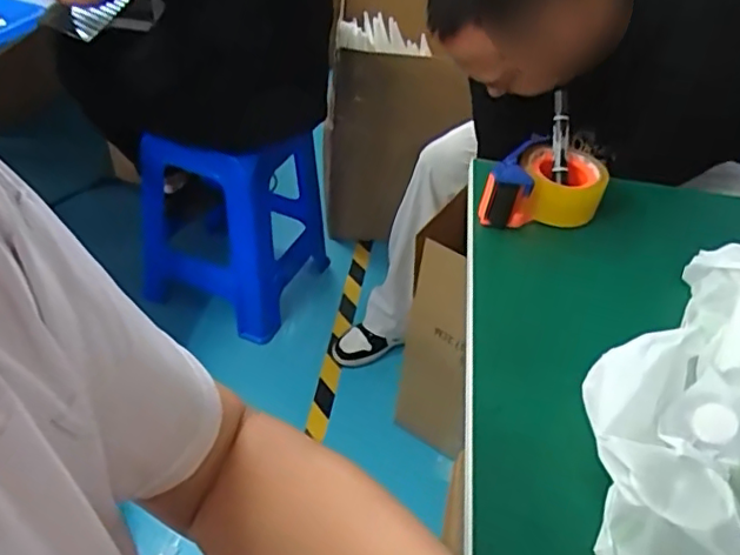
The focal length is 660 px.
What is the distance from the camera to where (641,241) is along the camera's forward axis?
703 millimetres

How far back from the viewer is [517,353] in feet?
2.54

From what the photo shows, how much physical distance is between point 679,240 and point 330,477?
48.6cm

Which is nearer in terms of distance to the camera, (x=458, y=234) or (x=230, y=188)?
(x=458, y=234)

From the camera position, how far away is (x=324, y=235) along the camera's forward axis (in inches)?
73.02

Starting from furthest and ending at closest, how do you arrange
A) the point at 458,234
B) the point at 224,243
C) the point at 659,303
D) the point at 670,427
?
the point at 224,243 → the point at 458,234 → the point at 659,303 → the point at 670,427

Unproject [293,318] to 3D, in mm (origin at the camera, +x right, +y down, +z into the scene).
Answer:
(-205, 109, 1765)

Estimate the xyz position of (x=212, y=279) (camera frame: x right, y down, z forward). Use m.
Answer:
(-0.382, 0.004, 1.596)

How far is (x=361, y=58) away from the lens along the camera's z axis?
5.551ft

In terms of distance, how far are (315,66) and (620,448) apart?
114.7 cm

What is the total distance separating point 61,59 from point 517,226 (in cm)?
121.2

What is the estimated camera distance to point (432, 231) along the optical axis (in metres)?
1.10

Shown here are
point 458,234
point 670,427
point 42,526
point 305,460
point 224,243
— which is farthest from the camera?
point 224,243

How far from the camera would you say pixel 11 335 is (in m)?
0.26

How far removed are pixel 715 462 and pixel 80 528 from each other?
1.291 ft

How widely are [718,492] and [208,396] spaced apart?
12.87 inches

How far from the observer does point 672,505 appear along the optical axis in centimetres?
41.6

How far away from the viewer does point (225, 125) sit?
155.1 cm

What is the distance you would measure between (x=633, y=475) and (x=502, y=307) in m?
0.36

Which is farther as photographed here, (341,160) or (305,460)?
(341,160)

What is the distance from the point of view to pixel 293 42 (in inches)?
54.65

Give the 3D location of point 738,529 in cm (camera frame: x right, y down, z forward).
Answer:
(22.6, 15.5, 40.5)

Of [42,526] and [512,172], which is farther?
[512,172]
